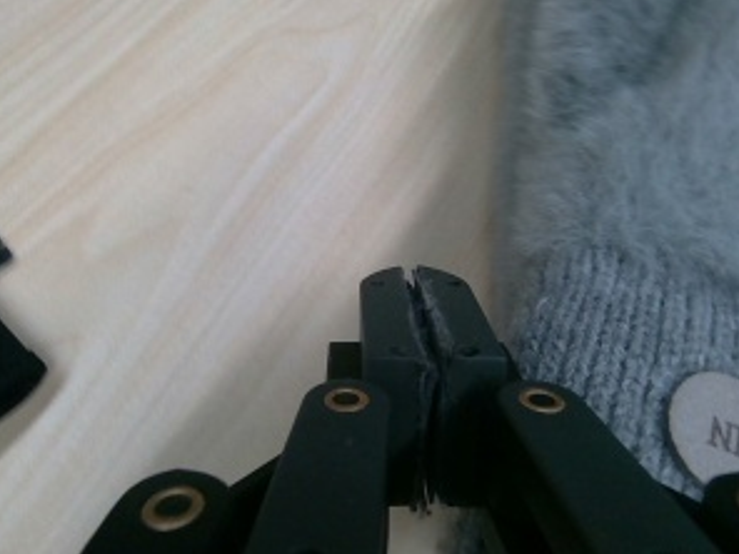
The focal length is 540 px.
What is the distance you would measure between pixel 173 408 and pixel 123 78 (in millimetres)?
109

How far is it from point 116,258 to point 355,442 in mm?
118

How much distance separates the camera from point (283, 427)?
0.143 meters

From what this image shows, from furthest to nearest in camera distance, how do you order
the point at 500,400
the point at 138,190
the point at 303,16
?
the point at 303,16 > the point at 138,190 > the point at 500,400

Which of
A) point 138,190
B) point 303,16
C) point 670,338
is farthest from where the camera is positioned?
point 303,16

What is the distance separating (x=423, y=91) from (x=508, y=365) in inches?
5.07

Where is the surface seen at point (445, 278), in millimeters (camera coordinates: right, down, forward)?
(15, 0, 105)

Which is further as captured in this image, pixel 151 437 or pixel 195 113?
pixel 195 113

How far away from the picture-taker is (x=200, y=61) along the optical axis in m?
0.181

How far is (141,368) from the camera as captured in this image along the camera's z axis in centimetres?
14.4

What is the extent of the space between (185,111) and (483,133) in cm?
9.7

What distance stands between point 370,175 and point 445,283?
78 mm

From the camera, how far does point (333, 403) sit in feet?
0.234

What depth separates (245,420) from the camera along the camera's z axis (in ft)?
0.468

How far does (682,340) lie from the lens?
0.110 m

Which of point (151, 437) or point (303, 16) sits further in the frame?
point (303, 16)

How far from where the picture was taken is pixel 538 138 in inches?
5.63

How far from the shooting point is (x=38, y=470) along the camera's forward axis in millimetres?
133

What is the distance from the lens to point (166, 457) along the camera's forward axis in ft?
0.451

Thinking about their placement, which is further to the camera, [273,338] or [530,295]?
[273,338]

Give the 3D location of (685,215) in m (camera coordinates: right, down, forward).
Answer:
(0.076, -0.015, 0.132)

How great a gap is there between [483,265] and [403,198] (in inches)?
1.27

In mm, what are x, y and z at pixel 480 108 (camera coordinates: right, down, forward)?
(38, -57, 185)
